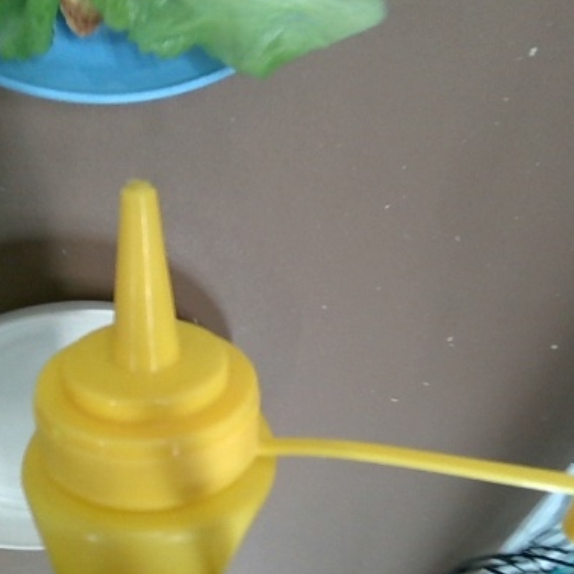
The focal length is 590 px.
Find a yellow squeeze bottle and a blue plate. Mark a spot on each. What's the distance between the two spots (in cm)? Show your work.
Yellow squeeze bottle: pixel (149, 479), depth ≈ 9.0 cm
Blue plate: pixel (99, 69), depth ≈ 19.3 cm
Difference in the image plane ≈ 11.4 cm
Depth difference = 19.3 − 9.0 = 10.3 cm
Straight-line distance = √(difference in the image plane² + depth difference²) = √(11.4² + 10.3²) = 15.4 cm
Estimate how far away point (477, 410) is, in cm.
46.1
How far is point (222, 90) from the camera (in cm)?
23.2
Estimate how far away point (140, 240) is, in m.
0.09
